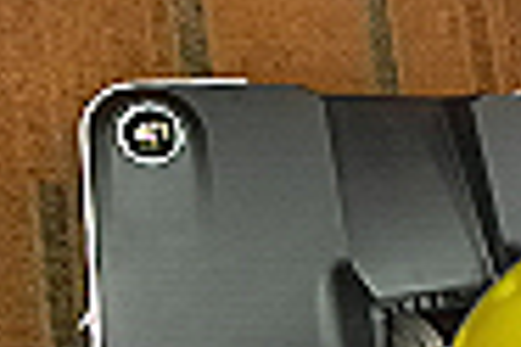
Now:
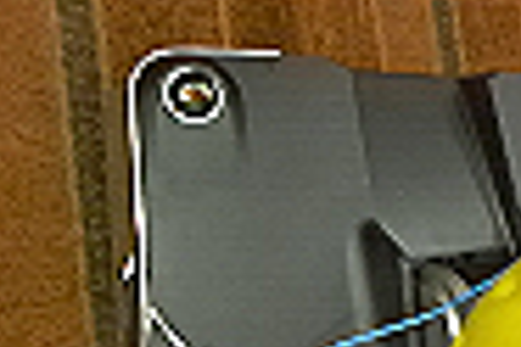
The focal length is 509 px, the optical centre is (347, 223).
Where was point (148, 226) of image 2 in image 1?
[103, 280]
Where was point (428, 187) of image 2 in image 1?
[407, 219]
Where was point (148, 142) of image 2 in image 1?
[103, 187]
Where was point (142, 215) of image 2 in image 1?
[97, 267]
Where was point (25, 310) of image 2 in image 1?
out of view
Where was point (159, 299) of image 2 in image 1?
out of view
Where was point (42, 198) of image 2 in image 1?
[5, 232]
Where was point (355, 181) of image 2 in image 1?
[327, 220]
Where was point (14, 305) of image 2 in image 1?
out of view
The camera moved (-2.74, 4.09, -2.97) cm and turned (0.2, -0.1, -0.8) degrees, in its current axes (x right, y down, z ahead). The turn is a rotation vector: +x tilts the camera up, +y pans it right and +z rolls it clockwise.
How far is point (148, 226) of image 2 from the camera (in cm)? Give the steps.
Match in image 1: (103, 280)
Lens distortion: small
Without the rotation = (103, 280) rotated by (-0.2, 0.1, 0.8) degrees = (103, 278)
Shift in y = 278 − 226 = 52 px
Pixels from centre = 278 − 223 = 55 px
Depth = (focal length × move down − pixels from centre × move ahead) ÷ shift = (509 × 4.09 − 55 × (-2.97)) ÷ 52 = (2081.81 − (-163.35)) ÷ 52 = 2245.16 ÷ 52 = 43.2 cm
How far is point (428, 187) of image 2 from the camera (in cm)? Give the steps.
Match in image 1: (407, 219)
Lens distortion: small
Without the rotation = (407, 219) rotated by (-0.2, 0.1, 0.8) degrees = (408, 222)
Shift in y = 222 − 187 = 35 px
Pixels from centre = 222 − 223 = -1 px
Depth = (focal length × move down − pixels from centre × move ahead) ÷ shift = (509 × 4.09 − (-1) × (-2.97)) ÷ 35 = (2081.81 − 2.97) ÷ 35 = 2078.84 ÷ 35 = 59.4 cm
